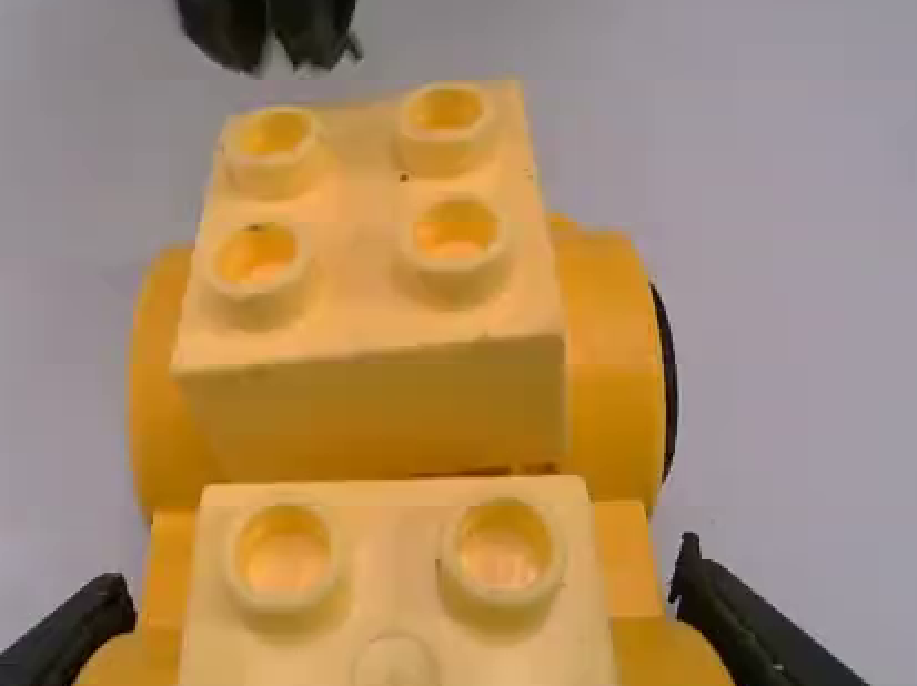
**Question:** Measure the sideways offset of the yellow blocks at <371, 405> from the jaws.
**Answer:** 3 millimeters to the left

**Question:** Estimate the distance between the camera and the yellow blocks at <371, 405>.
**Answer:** approximately 71 millimeters

